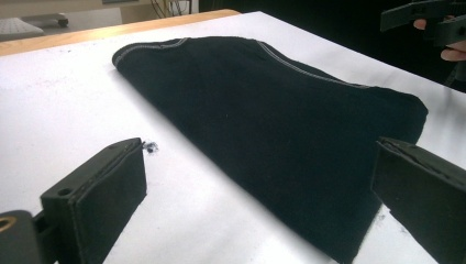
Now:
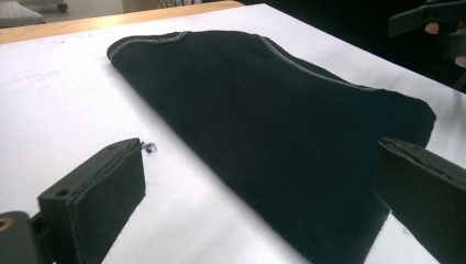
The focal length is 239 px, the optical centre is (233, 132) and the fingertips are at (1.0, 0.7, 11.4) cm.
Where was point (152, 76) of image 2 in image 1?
[156, 79]
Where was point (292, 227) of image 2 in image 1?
[294, 212]
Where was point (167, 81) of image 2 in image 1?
[170, 84]
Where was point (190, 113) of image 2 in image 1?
[193, 112]
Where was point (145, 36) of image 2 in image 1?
[148, 43]
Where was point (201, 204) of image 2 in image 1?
[204, 201]
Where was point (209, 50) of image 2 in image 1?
[209, 54]
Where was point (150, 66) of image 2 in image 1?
[153, 70]
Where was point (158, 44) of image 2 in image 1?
[161, 50]
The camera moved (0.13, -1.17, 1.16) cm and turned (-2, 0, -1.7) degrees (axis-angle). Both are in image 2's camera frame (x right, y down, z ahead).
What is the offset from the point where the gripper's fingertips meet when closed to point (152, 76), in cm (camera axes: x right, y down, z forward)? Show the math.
Same point in image 1: (156, 79)
Lens distortion: small
Corrected for the turn = (156, 79) rotated by (2, 0, 1.7) degrees = (157, 68)
Disparity in y = 68 - 76 = -8 px, too small to triangulate
Depth by eye ≈ 26.0 cm
Right of the camera = (x - centre x) * depth / focal length = (152 - 233) * 26.0 / 239 = -8.8 cm
Down from the camera = (y - centre y) * depth / focal length = (76 - 132) * 26.0 / 239 = -6.1 cm
From the fingertips = (right, down, depth) - fingertips = (-8.8, -6.1, 26.0) - (1.0, 0.7, 11.4) = (-9.8, -6.8, 14.6) cm
Is that point where the fingertips would close? no
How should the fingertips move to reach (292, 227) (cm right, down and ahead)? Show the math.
Same point in image 1: (294, 212)
Lens distortion: small
Corrected for the turn = (294, 212) rotated by (2, 0, 1.7) degrees = (291, 205)
Disparity in y = 205 - 227 = -22 px
Pixels from centre = 205 - 132 = 73 px
Depth = (focal length * move down - pixels from centre * move ahead) / disparity = (239 * (-1.17) - 73 * 1.16) / (-22) = (-279.63 - 84.68) / (-22) = -364.31 / (-22) = 16.6 cm
Right of the camera = (x - centre x) * depth / focal length = (292 - 233) * 16.6 / 239 = 4.1 cm
Down from the camera = (y - centre y) * depth / focal length = (227 - 132) * 16.6 / 239 = 6.6 cm
From the fingertips = (right, down, depth) - fingertips = (4.1, 6.6, 16.6) - (1.0, 0.7, 11.4) = (3.1, 5.9, 5.2) cm
Is that point where the fingertips would close? no
